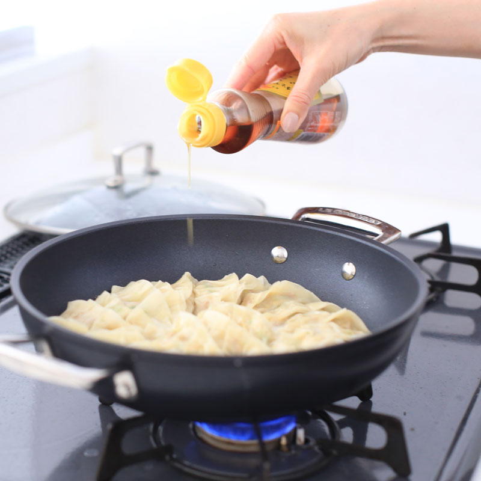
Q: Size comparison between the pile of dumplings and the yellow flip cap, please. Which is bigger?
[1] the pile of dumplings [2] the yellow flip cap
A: [1] the pile of dumplings
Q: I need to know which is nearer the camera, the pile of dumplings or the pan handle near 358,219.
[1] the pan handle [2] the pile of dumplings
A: [2] the pile of dumplings
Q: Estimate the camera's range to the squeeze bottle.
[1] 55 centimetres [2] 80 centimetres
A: [2] 80 centimetres
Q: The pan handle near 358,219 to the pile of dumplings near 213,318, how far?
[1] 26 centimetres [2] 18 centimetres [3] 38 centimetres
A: [2] 18 centimetres
